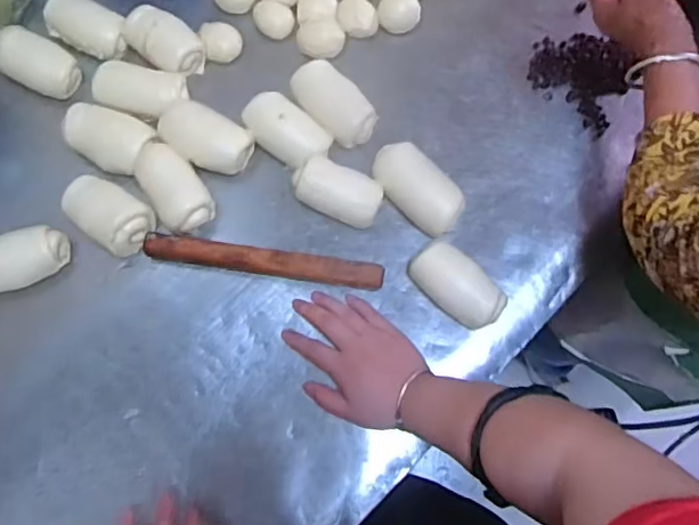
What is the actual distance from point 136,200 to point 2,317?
178 millimetres

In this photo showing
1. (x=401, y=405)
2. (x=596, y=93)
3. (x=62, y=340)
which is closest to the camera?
(x=401, y=405)

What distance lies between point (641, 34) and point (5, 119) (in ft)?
2.179

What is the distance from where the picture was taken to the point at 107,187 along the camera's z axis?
0.634 meters

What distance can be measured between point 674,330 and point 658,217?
0.778 ft

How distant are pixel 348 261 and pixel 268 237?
93 millimetres

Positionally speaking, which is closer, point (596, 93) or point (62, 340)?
point (62, 340)

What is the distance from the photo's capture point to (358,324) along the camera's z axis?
0.612 metres

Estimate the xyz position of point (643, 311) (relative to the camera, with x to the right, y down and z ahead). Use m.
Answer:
(0.332, 0.055, 0.716)

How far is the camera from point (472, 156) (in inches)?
27.34

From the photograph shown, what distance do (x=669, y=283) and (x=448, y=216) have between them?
0.718 feet

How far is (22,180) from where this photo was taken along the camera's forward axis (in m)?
0.701

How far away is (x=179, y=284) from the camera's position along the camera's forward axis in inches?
25.63

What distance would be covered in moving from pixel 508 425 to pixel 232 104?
453 millimetres

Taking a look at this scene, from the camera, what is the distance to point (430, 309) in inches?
25.34

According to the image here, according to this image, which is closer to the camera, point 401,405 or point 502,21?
point 401,405

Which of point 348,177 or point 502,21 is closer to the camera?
point 348,177

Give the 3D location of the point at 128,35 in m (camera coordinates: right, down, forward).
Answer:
(-0.243, -0.249, 0.695)

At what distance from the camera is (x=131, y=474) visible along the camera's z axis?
1.994 ft

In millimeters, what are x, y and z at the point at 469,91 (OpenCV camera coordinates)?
(135, -192, 714)

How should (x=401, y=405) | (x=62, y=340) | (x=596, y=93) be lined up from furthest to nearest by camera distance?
(x=596, y=93), (x=62, y=340), (x=401, y=405)

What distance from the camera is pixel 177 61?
693 mm

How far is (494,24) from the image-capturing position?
735 mm
